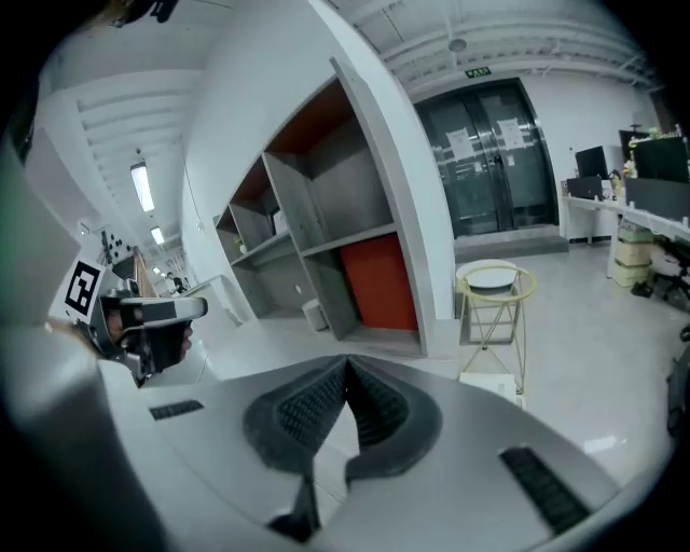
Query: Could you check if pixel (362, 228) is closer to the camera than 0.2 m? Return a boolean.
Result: False
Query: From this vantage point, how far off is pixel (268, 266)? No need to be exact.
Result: About 0.80 m.
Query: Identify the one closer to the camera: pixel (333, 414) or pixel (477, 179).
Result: Pixel (333, 414).
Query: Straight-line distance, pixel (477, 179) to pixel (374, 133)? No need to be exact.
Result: About 3.01 m.
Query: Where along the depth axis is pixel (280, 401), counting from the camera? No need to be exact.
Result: About 0.06 m.
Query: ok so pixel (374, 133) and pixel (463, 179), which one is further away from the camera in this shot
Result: Pixel (463, 179).
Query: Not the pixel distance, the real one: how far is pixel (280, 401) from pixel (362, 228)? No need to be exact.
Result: About 0.40 m.
